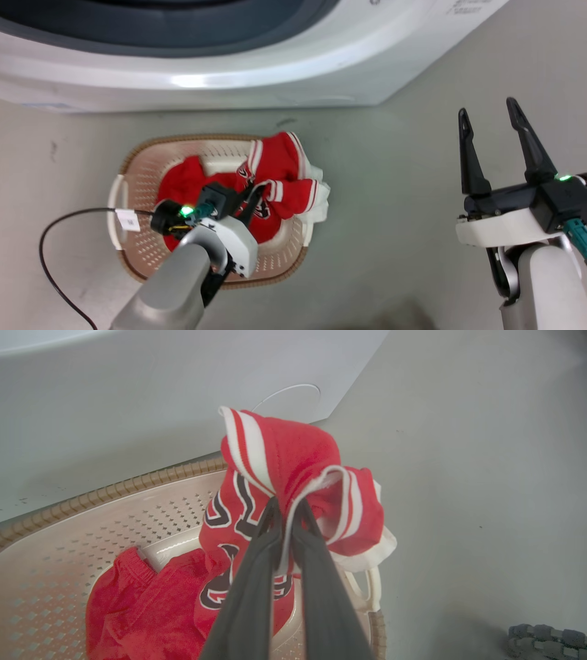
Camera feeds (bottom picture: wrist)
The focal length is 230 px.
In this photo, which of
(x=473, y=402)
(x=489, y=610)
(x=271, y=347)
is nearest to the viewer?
(x=271, y=347)

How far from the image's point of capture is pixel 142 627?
21.5 centimetres

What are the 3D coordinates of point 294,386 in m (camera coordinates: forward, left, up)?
(0.274, -0.004, 0.126)

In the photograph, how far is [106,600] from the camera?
244 mm

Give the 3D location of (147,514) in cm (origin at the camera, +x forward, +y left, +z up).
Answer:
(23.8, 15.3, -2.6)

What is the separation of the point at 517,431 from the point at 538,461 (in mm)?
87

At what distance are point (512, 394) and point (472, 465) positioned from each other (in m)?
0.33

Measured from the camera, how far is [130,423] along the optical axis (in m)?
0.21

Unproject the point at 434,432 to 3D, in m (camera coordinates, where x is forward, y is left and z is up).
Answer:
(0.482, -0.310, 0.124)

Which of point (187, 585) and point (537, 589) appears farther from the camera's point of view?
point (537, 589)

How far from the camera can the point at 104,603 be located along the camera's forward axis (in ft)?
0.80

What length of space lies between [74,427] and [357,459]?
1.272 ft

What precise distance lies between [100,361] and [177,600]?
0.22 metres

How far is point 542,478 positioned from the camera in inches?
20.11

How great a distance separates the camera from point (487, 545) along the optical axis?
42.2 cm

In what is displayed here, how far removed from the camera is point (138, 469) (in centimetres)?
29.9

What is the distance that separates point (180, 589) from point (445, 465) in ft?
1.68

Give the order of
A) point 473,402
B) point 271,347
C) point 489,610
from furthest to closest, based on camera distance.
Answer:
point 473,402, point 489,610, point 271,347

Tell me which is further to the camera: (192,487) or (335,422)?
(335,422)

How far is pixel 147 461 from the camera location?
0.958 ft

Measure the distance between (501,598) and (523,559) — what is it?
105mm

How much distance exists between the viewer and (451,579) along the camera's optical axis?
0.39 m
